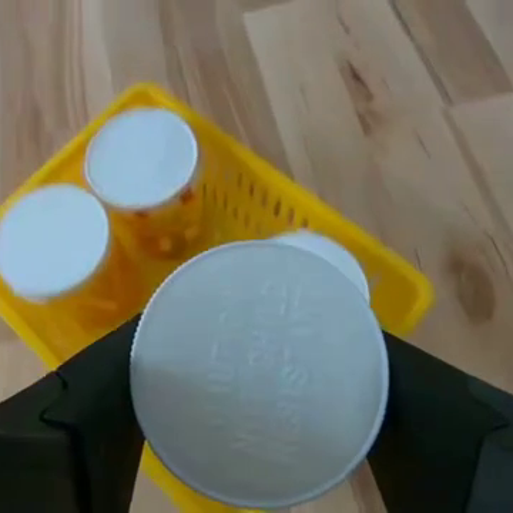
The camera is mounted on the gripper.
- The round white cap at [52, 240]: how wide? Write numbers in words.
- Four centimetres
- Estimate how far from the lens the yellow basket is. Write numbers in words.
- Twenty-one centimetres
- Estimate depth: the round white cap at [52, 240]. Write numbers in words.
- Seventeen centimetres
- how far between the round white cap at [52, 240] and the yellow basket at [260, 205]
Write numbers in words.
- Nine centimetres
